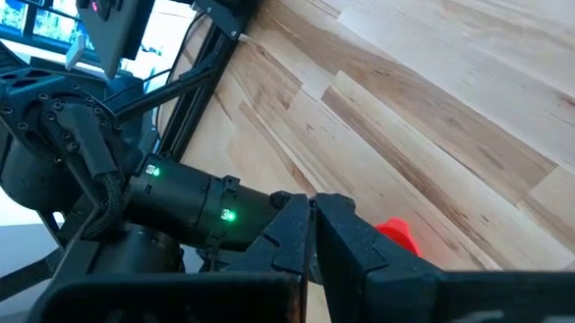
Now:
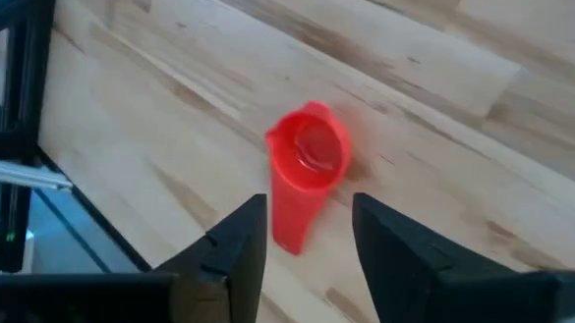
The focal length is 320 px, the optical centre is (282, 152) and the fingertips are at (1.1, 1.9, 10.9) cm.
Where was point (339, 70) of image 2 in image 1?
[424, 204]
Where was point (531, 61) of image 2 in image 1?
out of view
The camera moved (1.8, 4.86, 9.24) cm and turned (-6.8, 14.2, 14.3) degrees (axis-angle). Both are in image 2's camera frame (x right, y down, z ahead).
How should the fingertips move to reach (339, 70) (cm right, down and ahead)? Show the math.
In image 1: (424, 204)
Lens distortion: small
Corrected for the turn = (424, 204) rotated by (6.8, -14.2, -14.3) degrees = (340, 139)
Shift in y = 139 - 70 = 69 px
Pixels from centre = 139 - 152 = -13 px
Depth = (focal length * move down - pixels from centre * move ahead) / shift = (320 * 4.86 - (-13) * 9.24) / 69 = (1555.2 - (-120.12)) / 69 = 1675.32 / 69 = 24.3 cm
Right of the camera = (x - centre x) * depth / focal length = (339 - 282) * 24.3 / 320 = 4.3 cm
Down from the camera = (y - centre y) * depth / focal length = (70 - 152) * 24.3 / 320 = -6.2 cm
From the fingertips = (right, down, depth) - fingertips = (4.3, -6.2, 24.3) - (1.1, 1.9, 10.9) = (3.2, -8.1, 13.4) cm
Would closing now pinch that exact spot? no
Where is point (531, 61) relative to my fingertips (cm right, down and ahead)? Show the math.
In image 1: out of view, so can't triangulate
Depth ~ 18.2 cm
Right of the camera ~ 14.3 cm
Down from the camera ~ -5.3 cm
From the fingertips = (right, down, depth) - fingertips = (14.3, -5.3, 18.2) - (1.1, 1.9, 10.9) = (13.2, -7.2, 7.3) cm
Would closing now pinch that exact spot? no
